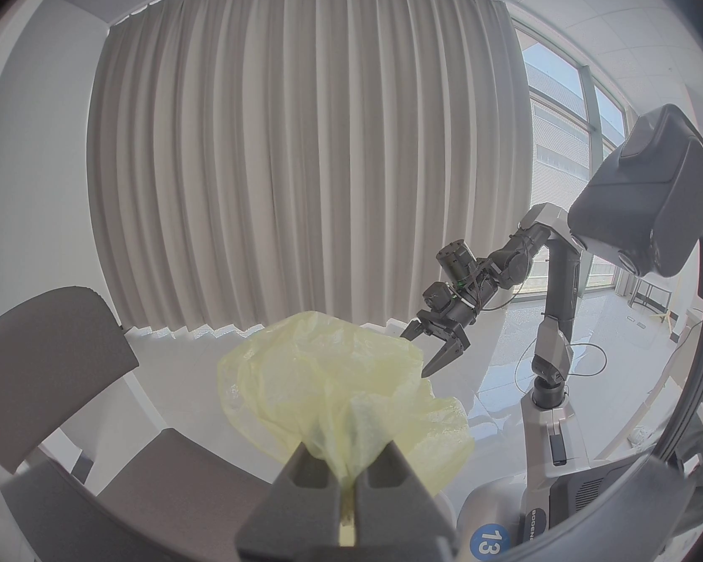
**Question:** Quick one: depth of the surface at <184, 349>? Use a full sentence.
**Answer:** Seen from the camera, the surface at <184, 349> lies at a depth of 1.24 m.

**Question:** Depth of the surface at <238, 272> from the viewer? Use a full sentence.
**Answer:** The distance between the lens and the surface at <238, 272> is 1.32 m.

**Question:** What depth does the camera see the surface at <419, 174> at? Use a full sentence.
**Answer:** The surface at <419, 174> is at a depth of 1.18 m.

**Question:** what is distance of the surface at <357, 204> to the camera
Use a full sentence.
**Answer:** The camera sees the surface at <357, 204> at a depth of 1.24 m.

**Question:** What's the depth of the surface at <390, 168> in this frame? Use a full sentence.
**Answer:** The distance from the camera to the surface at <390, 168> is 1.18 m.

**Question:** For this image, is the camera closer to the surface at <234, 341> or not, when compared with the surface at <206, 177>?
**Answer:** no

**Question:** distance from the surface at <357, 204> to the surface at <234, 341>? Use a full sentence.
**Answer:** The distance separating the surface at <357, 204> and the surface at <234, 341> is roughly 1.22 m.

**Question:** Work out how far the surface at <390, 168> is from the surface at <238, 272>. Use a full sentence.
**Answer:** The estimated distance from the surface at <238, 272> to the surface at <390, 168> is 1.15 m.

